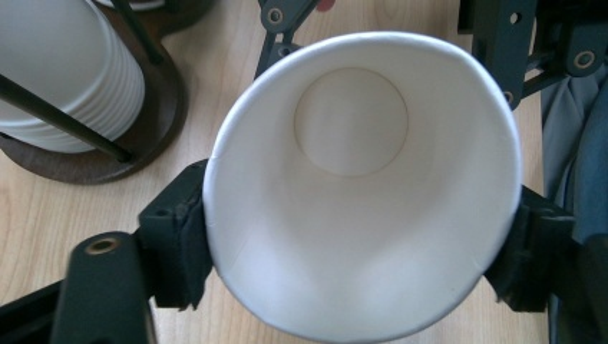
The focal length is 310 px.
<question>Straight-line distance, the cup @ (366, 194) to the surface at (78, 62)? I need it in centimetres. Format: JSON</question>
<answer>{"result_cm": 13.3}</answer>
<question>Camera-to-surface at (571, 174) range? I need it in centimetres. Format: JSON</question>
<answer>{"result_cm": 21.3}</answer>
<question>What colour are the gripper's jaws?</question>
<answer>The gripper's jaws are black.</answer>
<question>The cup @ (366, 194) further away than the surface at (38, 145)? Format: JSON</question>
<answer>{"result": false}</answer>
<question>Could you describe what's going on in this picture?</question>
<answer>A black gripper is holding an empty white cup, with the camera looking down into its open mouth. Below is a light wood-grain surface, and at the upper left a stack of white items sits in a dark holder with a round base and upright rods. Another dark mechanical gripper part is visible near the top, and some bluish-grey fabric shows at the right edge.</answer>
